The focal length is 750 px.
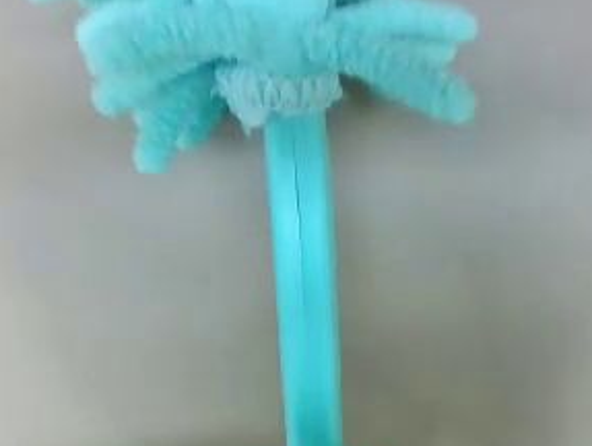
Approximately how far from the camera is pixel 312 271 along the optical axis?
12.3 centimetres

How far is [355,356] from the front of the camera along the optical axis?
180mm

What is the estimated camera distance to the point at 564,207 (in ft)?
0.568

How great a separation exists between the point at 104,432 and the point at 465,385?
9.5 cm

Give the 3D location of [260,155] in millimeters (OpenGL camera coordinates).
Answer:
(-8, 16, -176)

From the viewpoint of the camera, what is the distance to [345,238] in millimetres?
177

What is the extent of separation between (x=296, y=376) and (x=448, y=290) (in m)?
0.067

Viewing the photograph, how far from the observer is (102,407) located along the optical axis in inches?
7.30

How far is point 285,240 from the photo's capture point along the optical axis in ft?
0.404

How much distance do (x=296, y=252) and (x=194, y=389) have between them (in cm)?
7.6

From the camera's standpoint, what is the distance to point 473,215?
0.573 feet

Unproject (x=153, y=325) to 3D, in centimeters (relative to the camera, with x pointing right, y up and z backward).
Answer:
(-3.6, -2.5, -18.2)

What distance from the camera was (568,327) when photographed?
176 mm

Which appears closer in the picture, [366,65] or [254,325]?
[366,65]

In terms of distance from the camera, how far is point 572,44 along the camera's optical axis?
169 millimetres

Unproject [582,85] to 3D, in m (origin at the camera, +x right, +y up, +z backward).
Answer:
(0.069, 0.034, -0.170)

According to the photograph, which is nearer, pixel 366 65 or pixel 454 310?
pixel 366 65

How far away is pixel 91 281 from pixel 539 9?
12.9 cm

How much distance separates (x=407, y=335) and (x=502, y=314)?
0.079 ft

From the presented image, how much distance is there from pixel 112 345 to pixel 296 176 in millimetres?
85

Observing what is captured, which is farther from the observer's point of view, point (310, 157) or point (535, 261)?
point (535, 261)
